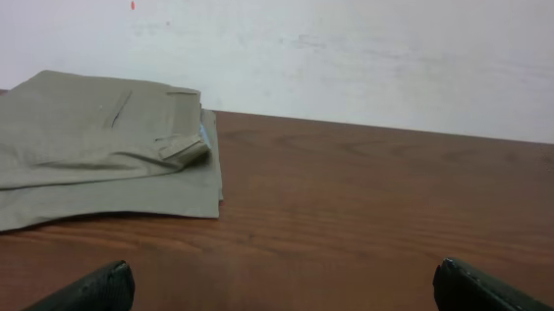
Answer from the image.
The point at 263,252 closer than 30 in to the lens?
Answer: yep
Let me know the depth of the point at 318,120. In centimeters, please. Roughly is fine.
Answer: about 63 cm
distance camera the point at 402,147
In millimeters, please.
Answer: about 569 mm
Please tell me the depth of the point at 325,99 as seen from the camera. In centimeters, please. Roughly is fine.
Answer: about 60 cm
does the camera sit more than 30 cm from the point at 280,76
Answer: yep
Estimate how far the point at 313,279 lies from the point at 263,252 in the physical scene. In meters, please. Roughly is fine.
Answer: about 0.06 m
